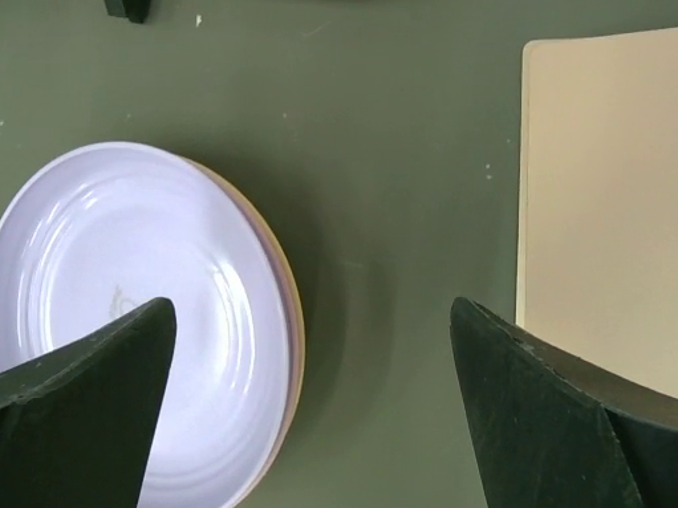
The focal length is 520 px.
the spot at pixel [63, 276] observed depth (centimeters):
29.9
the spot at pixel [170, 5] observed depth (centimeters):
29.1
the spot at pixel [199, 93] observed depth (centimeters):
28.9
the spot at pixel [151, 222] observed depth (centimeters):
28.0
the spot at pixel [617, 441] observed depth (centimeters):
6.9
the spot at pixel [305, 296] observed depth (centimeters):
27.9
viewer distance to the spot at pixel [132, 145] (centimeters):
24.7
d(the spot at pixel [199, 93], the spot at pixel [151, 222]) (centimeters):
7.8
